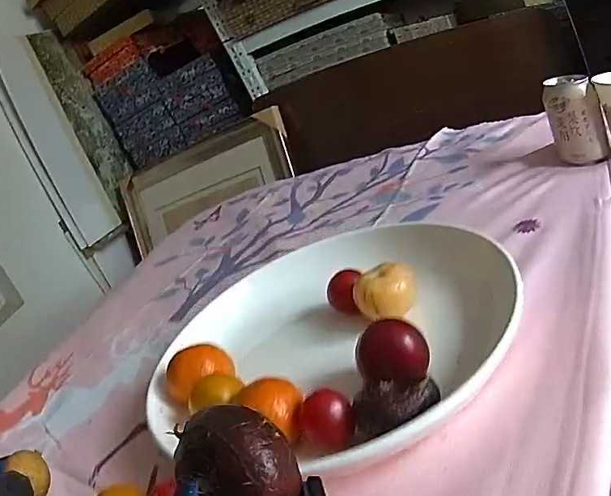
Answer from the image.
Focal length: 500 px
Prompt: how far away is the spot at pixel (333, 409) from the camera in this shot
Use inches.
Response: 9in

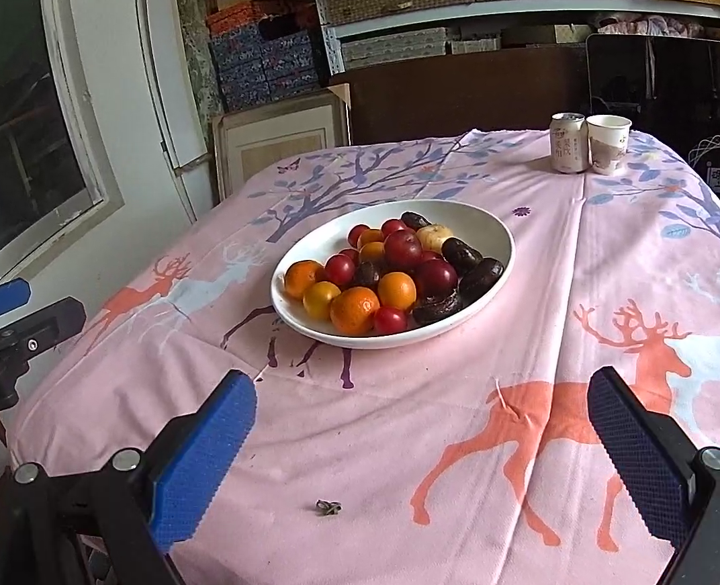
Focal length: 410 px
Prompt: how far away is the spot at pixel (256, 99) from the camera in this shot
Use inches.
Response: 66in

